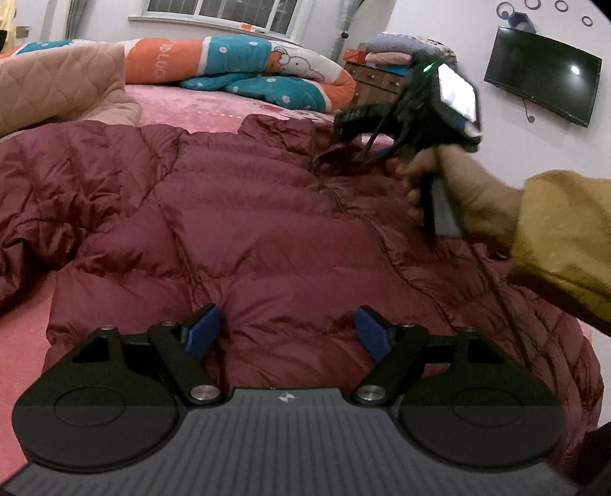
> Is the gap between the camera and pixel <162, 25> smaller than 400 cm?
yes
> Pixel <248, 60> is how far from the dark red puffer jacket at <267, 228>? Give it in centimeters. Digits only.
76.2
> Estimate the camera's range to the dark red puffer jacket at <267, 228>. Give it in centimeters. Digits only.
20.3
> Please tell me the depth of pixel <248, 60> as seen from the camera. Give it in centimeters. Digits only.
72.8
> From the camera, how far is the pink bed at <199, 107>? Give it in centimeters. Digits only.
51.6
